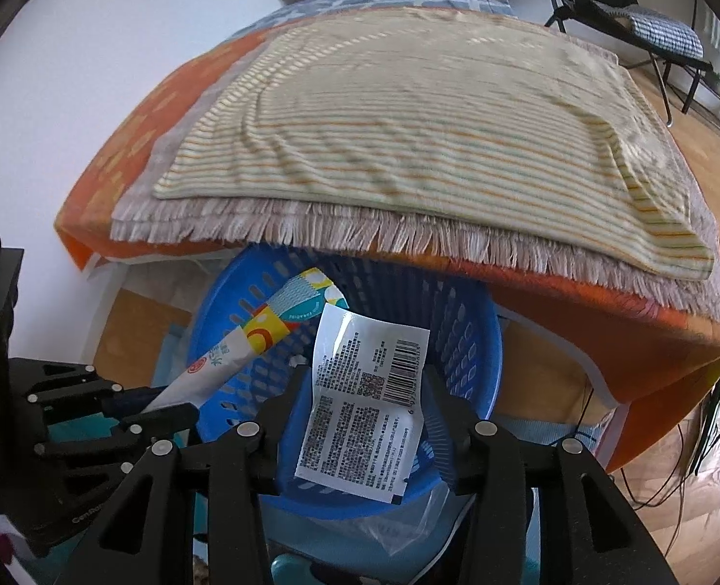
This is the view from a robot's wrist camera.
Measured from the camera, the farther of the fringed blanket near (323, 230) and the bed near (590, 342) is the bed.
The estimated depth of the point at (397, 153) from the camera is 19.0 cm.
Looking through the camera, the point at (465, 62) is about 23.5 cm away.
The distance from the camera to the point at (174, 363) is 50.8 cm.
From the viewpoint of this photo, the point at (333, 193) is 18.2 cm away.
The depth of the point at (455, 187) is 17.0 cm.
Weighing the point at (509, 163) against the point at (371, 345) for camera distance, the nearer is the point at (371, 345).
